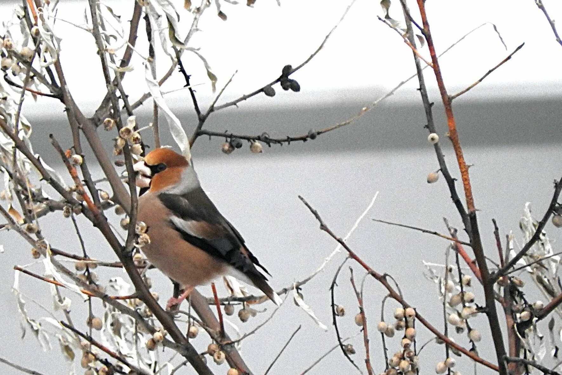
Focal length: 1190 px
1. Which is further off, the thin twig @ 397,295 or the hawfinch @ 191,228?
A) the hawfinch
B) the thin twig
A
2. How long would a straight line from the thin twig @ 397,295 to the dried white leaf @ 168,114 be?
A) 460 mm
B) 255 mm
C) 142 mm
B
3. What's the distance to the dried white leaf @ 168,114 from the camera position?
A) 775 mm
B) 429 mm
A
